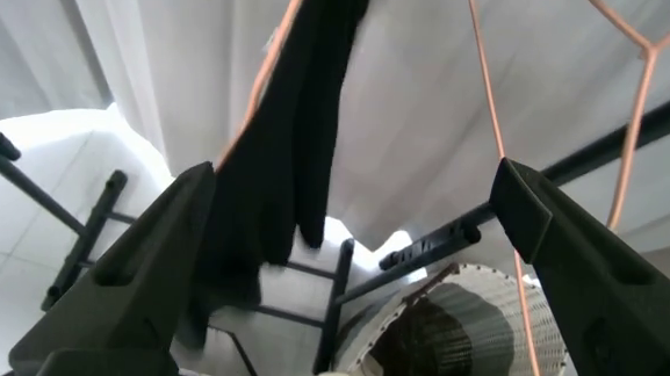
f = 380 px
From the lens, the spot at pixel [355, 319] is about 39.9 in away.
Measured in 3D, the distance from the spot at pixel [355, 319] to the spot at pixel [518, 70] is 28.6 in.
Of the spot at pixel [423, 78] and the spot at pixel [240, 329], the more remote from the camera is the spot at pixel [240, 329].
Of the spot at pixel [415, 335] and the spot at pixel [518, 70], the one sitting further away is the spot at pixel [415, 335].
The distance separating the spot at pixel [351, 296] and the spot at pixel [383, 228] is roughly 9.8 in.
